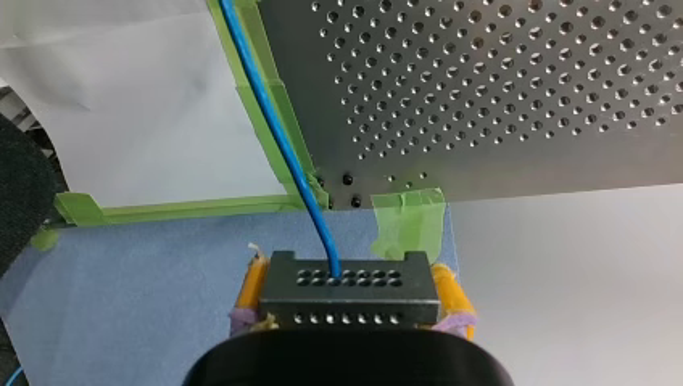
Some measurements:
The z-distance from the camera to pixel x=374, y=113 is forty-two centimetres.
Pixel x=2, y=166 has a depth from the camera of forty-nine centimetres.
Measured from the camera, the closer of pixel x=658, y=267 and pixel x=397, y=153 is pixel x=397, y=153.
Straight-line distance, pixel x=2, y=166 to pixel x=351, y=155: thirty-six centimetres.
